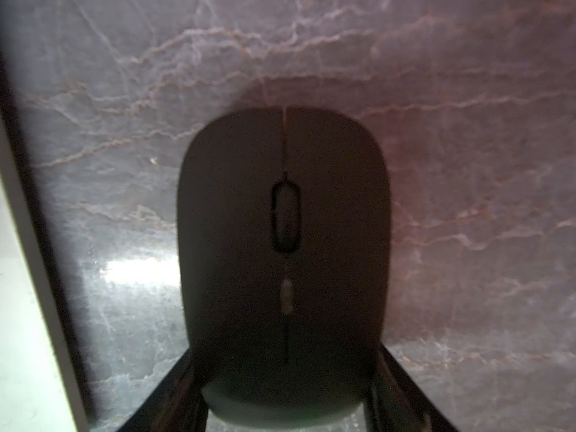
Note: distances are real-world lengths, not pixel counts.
Operator: How long would a straight line from point x=384, y=43 to point x=447, y=159 be?
Robot: ~3.8 cm
Operator: How long would a straight line from point x=540, y=216 to point x=532, y=79 be?
Robot: ~4.3 cm
Operator: How long would a straight line from point x=400, y=345 to point x=306, y=76 be?
Robot: ~10.1 cm
